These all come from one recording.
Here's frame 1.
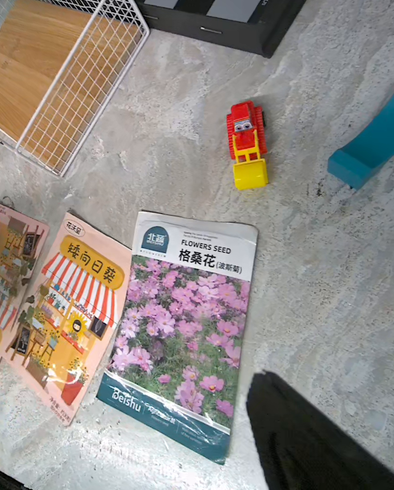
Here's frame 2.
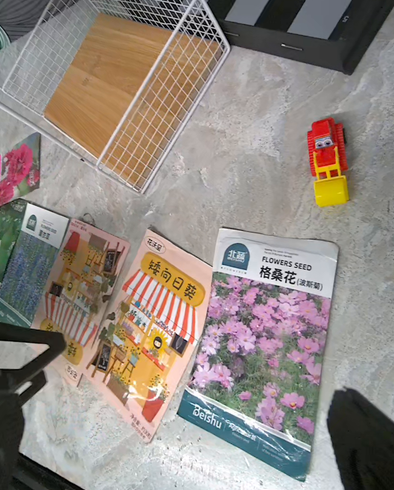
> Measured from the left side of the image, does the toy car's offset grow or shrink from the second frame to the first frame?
shrink
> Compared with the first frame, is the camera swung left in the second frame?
yes
